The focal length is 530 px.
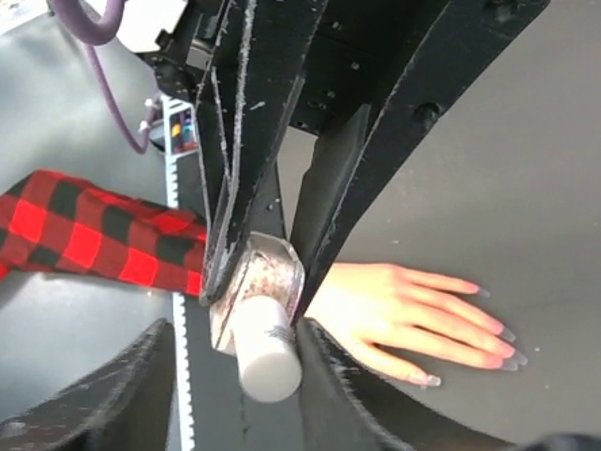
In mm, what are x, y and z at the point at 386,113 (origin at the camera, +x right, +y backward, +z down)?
(24, -154, -31)

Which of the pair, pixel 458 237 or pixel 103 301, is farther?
pixel 103 301

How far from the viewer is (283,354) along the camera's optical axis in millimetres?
129

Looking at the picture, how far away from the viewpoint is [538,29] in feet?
1.662

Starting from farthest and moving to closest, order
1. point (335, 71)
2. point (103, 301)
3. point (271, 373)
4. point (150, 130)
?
point (150, 130) → point (103, 301) → point (335, 71) → point (271, 373)

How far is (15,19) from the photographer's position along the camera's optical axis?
772 millimetres

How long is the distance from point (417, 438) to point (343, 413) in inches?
0.58

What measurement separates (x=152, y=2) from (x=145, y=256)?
0.228m

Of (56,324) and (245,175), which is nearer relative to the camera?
(245,175)

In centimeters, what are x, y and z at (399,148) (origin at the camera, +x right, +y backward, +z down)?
(2.9, -16.0, -2.2)

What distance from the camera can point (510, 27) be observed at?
0.139 meters

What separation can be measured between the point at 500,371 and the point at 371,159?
33.0 cm

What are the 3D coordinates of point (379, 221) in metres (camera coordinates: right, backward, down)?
(0.071, -0.498, -0.003)

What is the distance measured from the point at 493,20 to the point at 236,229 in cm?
8.7

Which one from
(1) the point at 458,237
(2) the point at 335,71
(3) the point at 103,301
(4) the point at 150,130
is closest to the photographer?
(2) the point at 335,71

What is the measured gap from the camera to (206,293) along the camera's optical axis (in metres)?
0.170

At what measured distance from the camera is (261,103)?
14.8 cm

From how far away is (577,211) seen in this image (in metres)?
0.448

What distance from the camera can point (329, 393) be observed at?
0.303 feet

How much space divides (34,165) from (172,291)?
289mm

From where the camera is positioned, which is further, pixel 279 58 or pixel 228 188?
pixel 228 188

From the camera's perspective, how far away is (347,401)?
0.088m

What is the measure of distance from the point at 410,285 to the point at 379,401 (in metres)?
0.368
